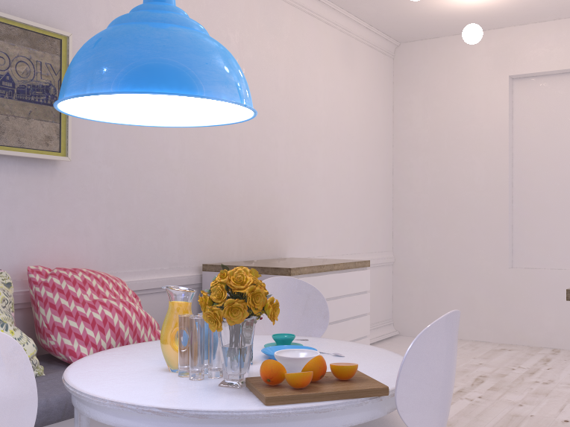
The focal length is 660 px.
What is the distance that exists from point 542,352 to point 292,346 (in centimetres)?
399

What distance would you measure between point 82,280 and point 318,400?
1.68 m

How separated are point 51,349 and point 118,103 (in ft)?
4.17

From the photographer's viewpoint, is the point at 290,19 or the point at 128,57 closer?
the point at 128,57

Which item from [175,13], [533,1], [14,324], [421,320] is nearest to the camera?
[175,13]

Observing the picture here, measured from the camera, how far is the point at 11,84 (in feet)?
9.85

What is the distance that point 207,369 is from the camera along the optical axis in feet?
6.64

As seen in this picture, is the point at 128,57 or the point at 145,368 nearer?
the point at 128,57

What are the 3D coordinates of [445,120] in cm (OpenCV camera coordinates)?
(156, -90, 639)

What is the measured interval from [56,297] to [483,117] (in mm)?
4523

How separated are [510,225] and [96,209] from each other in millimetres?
4048

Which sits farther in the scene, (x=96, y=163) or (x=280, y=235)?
(x=280, y=235)

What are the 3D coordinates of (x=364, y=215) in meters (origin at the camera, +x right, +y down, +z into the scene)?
(0.74, 0.02, 6.13)

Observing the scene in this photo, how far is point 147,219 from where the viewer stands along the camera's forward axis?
3.79 m

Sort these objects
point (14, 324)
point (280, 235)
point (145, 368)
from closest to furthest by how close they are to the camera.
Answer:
point (145, 368), point (14, 324), point (280, 235)

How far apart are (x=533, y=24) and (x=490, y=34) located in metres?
0.39

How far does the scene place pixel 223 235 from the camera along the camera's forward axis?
437 cm

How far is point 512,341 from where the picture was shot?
600 cm

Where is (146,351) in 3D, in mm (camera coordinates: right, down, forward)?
(-500, 499, 2404)

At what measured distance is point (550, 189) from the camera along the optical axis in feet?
19.6

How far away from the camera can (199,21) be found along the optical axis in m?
4.18

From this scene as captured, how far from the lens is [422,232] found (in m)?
6.50

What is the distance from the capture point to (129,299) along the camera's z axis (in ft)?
10.5
